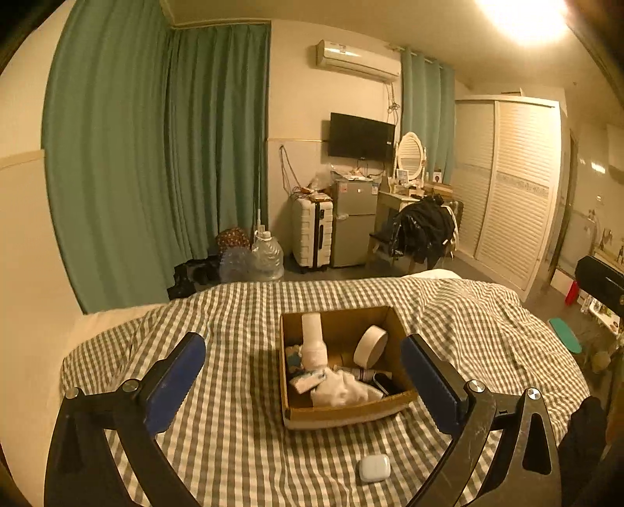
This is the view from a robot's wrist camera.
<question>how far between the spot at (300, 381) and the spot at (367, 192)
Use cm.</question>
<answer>187.6</answer>
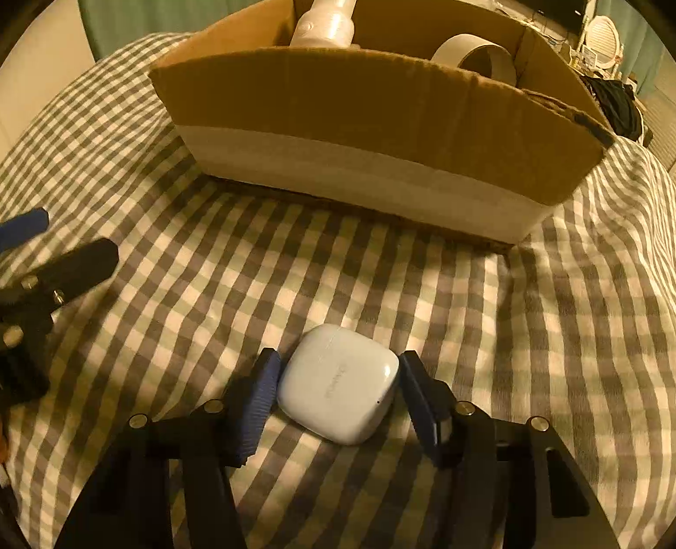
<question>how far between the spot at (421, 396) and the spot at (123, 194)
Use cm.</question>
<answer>20.2</answer>
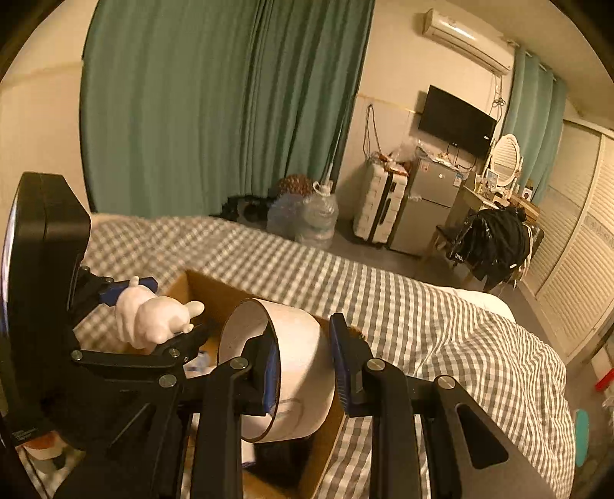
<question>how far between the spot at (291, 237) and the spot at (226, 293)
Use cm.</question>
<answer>147.5</answer>
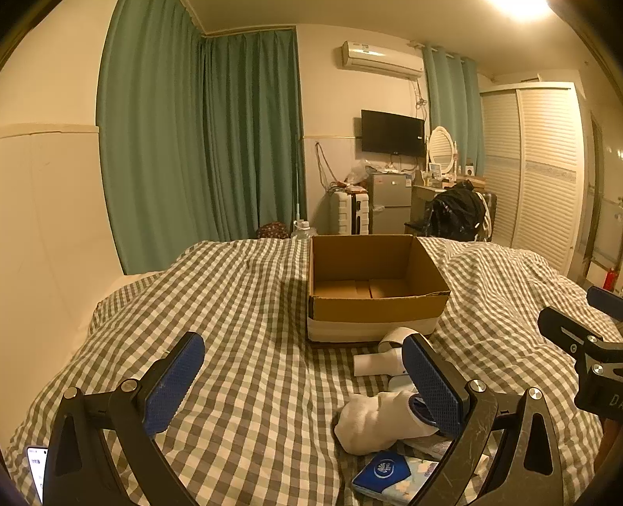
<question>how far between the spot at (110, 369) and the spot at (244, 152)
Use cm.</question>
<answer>226.4</answer>
